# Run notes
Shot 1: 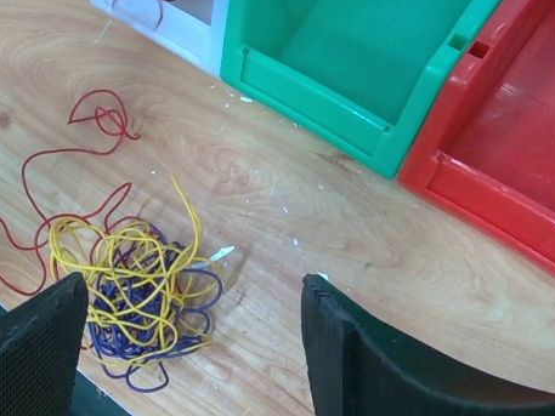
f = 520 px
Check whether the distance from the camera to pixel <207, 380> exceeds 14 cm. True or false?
True.
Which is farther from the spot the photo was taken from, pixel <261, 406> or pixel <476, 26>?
Pixel <261, 406>.
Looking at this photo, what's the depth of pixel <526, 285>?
Approx. 28.7 cm.
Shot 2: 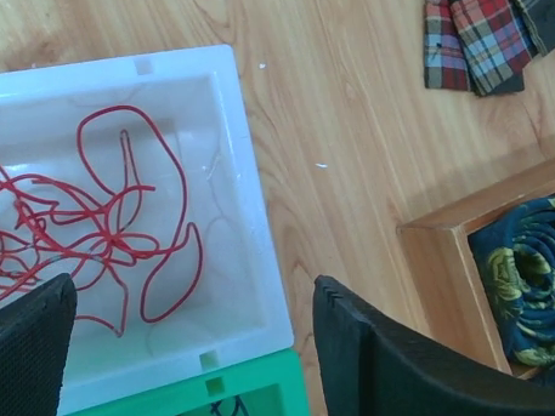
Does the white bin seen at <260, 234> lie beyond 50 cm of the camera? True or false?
False.
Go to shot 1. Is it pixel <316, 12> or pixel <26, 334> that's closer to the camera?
Pixel <26, 334>.
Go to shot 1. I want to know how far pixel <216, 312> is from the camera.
Approx. 32.0 cm.
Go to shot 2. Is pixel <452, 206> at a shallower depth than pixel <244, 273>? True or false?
False.
